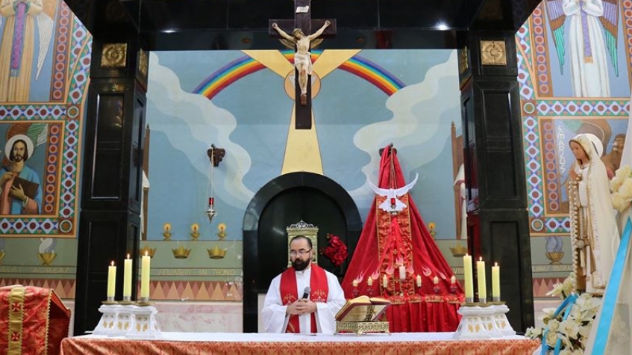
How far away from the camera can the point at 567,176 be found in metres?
8.87

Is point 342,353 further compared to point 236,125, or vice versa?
point 236,125

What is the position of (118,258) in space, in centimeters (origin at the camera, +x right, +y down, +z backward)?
(-209, 85, -673)

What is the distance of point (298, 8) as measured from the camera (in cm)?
688

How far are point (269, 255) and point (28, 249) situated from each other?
128 inches

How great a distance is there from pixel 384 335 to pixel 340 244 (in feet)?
13.6

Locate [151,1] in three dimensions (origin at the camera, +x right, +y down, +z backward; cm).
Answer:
(-184, -196, -715)

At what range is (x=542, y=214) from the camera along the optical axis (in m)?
8.72

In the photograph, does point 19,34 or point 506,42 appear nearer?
point 506,42

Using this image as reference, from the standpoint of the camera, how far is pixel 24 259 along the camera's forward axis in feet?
28.1

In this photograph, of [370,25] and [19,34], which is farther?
[19,34]

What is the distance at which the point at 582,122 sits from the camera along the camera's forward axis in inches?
357

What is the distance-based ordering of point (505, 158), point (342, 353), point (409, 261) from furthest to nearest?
point (409, 261) > point (505, 158) > point (342, 353)

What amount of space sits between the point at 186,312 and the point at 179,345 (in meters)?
4.59

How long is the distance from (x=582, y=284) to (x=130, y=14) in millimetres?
5468

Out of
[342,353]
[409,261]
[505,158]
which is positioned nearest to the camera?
[342,353]

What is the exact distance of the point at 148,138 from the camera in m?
9.28

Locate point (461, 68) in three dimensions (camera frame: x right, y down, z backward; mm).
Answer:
(1695, -1270, -7554)

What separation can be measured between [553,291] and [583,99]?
21.4 feet

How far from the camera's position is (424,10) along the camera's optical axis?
23.8 feet

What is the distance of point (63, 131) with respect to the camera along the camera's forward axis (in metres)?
8.91

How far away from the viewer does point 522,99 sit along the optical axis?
30.0 ft

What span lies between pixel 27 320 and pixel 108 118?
3.20 metres
